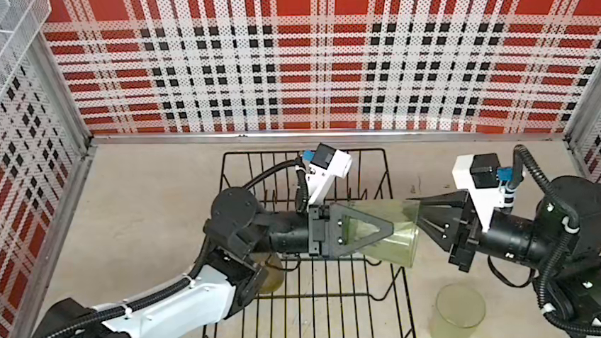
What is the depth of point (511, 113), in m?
1.237
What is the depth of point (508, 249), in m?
0.619
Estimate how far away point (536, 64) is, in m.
1.133
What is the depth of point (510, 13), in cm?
103.8
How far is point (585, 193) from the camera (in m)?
0.560
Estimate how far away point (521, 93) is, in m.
1.199
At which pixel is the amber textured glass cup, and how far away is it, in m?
(272, 280), 0.941 m
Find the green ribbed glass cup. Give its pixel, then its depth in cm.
(406, 215), 68.2 cm
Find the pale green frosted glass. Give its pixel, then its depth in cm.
(451, 324), 82.9 cm
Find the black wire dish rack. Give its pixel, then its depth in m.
(354, 310), 0.929 m
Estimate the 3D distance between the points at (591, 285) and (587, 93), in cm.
76.7
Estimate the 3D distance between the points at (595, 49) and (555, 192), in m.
0.701
